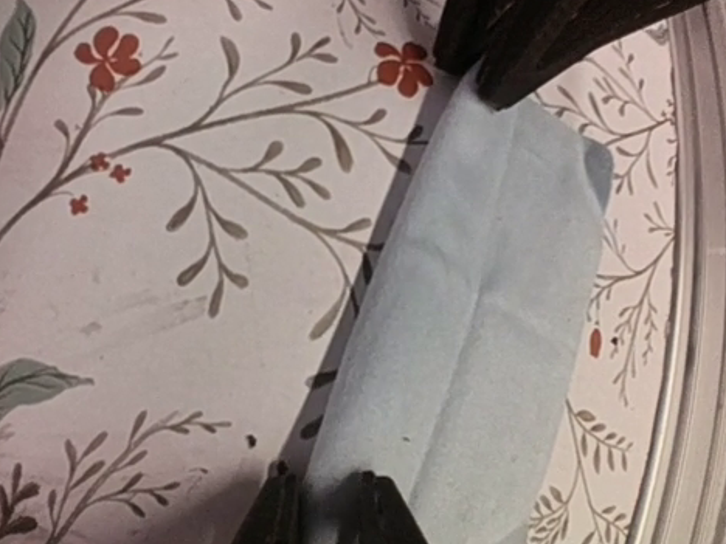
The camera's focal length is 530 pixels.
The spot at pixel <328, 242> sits 113 millimeters from the camera.
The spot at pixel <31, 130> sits 88 millimeters from the camera.
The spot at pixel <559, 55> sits 119 millimeters from the camera.
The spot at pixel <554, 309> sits 138 millimeters from the camera.
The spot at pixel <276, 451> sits 101 millimeters from the camera.
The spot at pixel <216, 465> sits 95 millimeters from the camera.
